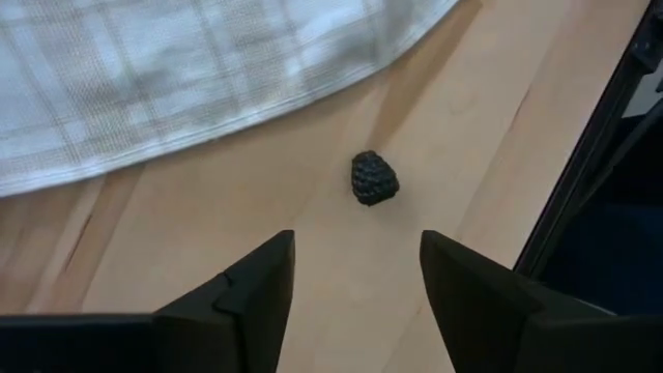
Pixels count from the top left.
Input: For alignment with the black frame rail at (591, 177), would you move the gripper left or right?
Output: right
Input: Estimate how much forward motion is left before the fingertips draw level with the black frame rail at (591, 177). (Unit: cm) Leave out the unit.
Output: 11.1
